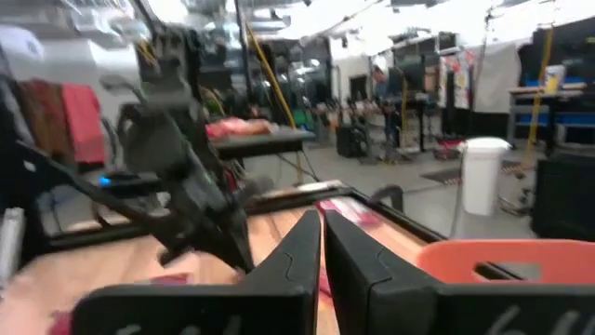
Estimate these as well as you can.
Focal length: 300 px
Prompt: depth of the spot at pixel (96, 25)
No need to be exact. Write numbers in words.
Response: Four hundred fourteen centimetres

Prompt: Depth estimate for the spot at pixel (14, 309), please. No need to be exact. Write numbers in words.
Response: Forty-four centimetres

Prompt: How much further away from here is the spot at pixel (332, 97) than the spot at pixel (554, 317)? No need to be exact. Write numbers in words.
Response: Five hundred twenty-four centimetres

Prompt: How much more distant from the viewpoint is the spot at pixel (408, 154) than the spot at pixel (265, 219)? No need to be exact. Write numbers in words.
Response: Three hundred seventy-four centimetres

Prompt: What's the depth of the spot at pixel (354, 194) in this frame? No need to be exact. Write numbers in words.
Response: Eighty centimetres

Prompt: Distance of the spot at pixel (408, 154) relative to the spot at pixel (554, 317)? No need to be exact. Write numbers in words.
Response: Four hundred seventy-two centimetres

